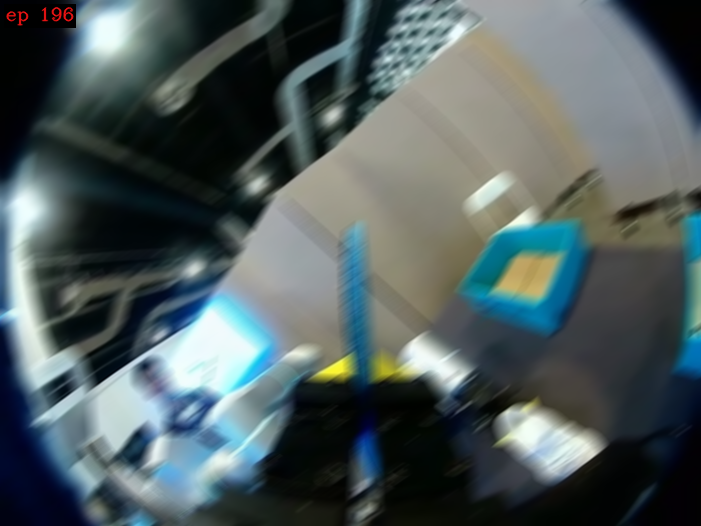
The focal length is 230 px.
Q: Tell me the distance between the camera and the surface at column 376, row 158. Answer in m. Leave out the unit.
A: 1.80
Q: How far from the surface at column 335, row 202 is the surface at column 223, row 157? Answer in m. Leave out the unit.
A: 4.57
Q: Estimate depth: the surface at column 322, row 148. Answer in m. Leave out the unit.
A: 5.54
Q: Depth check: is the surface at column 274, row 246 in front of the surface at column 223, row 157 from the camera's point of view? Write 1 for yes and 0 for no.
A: 1
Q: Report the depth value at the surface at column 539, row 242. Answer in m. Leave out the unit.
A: 0.65
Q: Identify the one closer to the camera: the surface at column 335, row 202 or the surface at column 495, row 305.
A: surface at column 495, row 305
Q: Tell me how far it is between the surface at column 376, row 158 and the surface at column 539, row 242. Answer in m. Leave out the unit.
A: 1.52
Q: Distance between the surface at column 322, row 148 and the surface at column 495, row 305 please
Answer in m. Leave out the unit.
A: 6.15
